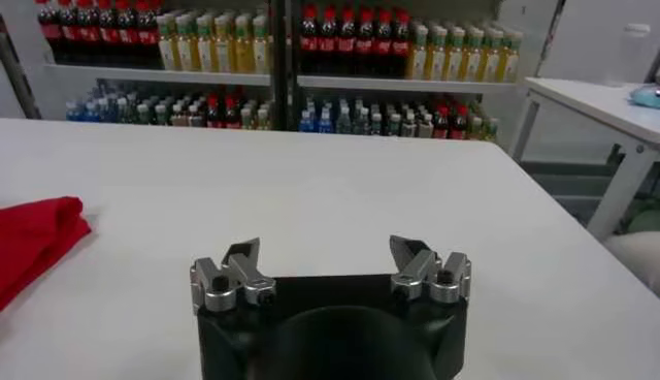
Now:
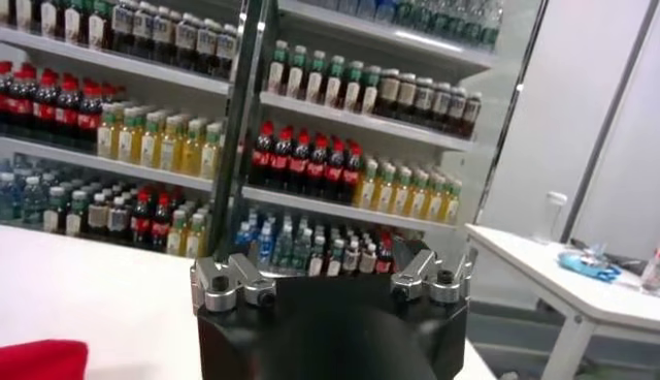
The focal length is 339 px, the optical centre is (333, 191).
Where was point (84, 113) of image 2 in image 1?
[143, 29]
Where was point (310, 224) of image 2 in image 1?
[366, 103]
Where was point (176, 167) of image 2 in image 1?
[234, 68]
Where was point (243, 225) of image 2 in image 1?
[304, 113]
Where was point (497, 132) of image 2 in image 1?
out of view
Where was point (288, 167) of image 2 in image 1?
[337, 49]
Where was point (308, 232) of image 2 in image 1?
[365, 111]
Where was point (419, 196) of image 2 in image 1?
[474, 57]
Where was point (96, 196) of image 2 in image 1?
[174, 107]
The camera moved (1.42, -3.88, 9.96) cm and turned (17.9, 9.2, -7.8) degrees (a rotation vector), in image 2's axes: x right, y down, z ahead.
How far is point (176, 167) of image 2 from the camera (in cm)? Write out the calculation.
Same point in image 1: (234, 68)
Lens distortion: small
Without the rotation = (234, 68) rotated by (-17.9, -9.2, 7.8) degrees = (191, 160)
Shift in x = 191 − 176 = 15 px
Pixels from centre = 191 − 333 = -142 px
Depth = (focal length × move right − pixels from centre × move ahead) / shift = (339 × 1.42 − (-142) × 9.96) / 15 = (481.38 − (-1414.32)) / 15 = 1895.7 / 15 = 126.4 cm
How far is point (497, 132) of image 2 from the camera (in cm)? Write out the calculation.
Same point in image 1: out of view, so can't triangulate
Depth ≈ 124.5 cm
